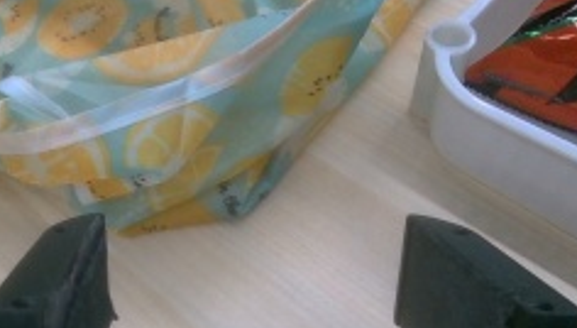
Where in the image can you see the tray? Answer missing if you can't see it.
(x=543, y=165)
how far away is the surface at (x=52, y=82) from the camera in this shot
Measure in millimeters.
176 mm.
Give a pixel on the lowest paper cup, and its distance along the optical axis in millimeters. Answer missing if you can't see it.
missing
